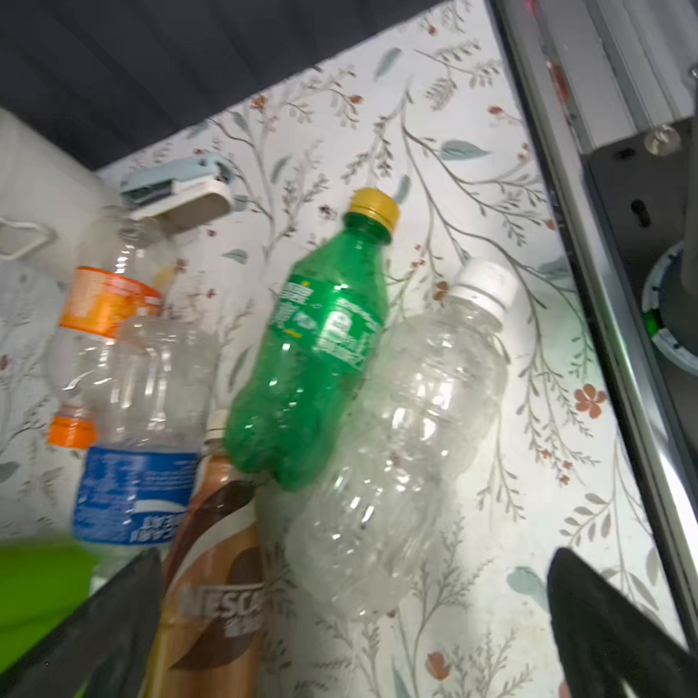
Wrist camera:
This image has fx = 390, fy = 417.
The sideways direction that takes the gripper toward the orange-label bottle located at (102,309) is left.
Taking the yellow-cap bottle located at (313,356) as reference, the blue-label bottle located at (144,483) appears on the left side in the photo.
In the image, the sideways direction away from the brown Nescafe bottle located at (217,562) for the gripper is right.
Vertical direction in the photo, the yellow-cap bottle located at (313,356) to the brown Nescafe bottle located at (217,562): down.
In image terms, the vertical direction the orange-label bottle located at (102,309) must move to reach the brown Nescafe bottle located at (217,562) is down.
